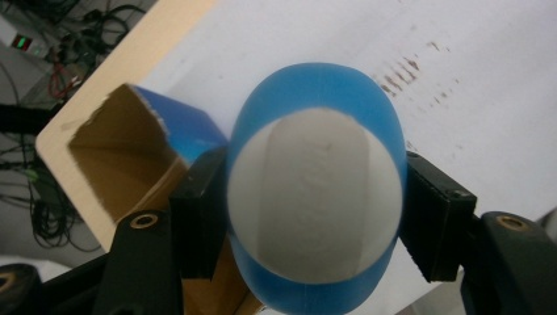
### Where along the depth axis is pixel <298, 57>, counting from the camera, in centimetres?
~40.0 centimetres

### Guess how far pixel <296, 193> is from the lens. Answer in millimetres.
~69 millimetres

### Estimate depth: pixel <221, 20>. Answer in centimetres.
~42.6 centimetres

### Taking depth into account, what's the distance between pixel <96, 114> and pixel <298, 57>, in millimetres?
~260 millimetres

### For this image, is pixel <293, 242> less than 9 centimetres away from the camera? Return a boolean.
true

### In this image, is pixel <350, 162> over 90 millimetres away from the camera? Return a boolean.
false

